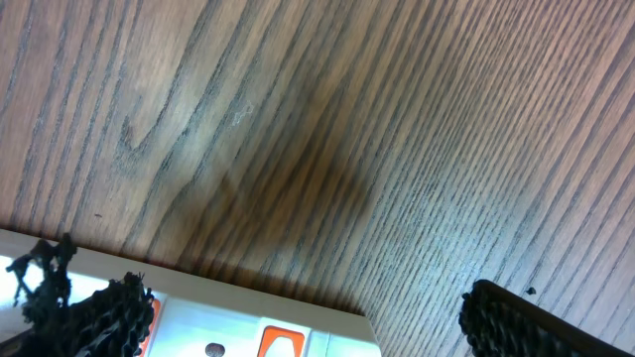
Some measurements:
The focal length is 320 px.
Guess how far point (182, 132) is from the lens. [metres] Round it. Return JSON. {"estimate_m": 0.12}
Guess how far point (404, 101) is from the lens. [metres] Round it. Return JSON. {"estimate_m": 0.13}
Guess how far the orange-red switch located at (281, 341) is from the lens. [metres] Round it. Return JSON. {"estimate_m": 0.12}
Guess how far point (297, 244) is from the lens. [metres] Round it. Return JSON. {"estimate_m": 0.13}
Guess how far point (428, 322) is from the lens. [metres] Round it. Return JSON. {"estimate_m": 0.15}
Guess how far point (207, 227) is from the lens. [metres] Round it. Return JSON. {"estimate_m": 0.13}
